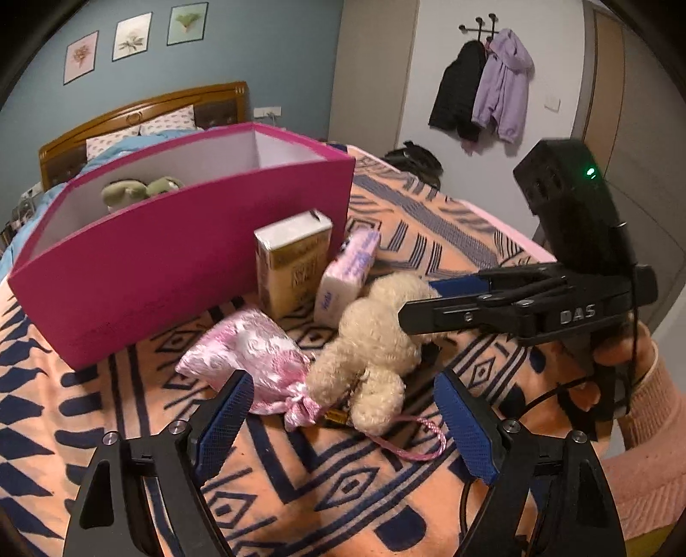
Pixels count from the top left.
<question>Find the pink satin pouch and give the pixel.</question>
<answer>(x=253, y=360)</answer>
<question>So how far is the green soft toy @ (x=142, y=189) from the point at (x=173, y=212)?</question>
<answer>16.4 centimeters.</answer>
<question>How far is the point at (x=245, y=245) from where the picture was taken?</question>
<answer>16.7 centimeters.</answer>
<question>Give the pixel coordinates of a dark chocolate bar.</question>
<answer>I don't see a dark chocolate bar.</answer>
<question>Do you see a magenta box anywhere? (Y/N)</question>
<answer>Y.</answer>
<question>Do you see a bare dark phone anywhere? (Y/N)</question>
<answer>N.</answer>
